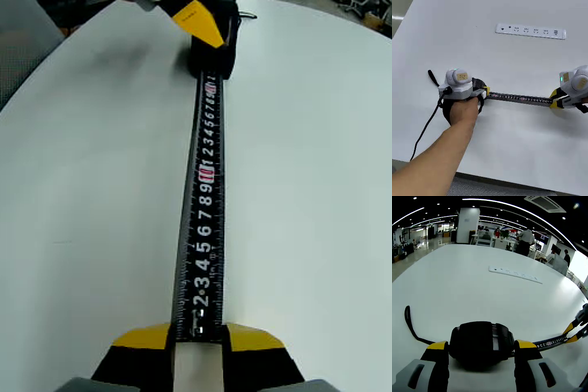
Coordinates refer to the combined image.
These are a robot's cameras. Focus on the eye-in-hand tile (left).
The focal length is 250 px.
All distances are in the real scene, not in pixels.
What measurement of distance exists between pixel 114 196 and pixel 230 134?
4.07 inches

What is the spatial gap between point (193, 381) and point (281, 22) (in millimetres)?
520

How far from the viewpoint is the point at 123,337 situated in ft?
0.276

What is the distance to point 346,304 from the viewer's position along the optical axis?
127 mm

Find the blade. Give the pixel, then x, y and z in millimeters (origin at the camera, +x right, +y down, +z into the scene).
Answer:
(205, 179), at (6, -10, 156)

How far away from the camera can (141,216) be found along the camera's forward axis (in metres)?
0.159

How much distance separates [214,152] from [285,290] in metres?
0.104

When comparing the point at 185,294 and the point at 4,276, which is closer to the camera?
the point at 185,294

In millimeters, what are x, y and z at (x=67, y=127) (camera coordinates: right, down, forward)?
(-121, -66, 204)

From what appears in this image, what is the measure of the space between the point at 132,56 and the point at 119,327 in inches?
11.67

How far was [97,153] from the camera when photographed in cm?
18.6

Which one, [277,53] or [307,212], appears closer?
[307,212]

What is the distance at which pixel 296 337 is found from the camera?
120 millimetres

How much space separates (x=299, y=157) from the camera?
18.5 centimetres

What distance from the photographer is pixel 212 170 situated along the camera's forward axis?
0.161 meters

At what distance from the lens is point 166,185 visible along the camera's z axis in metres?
0.170

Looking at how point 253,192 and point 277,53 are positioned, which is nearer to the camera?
point 253,192

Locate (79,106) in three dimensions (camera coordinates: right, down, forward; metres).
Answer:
(-0.119, -0.094, 0.220)
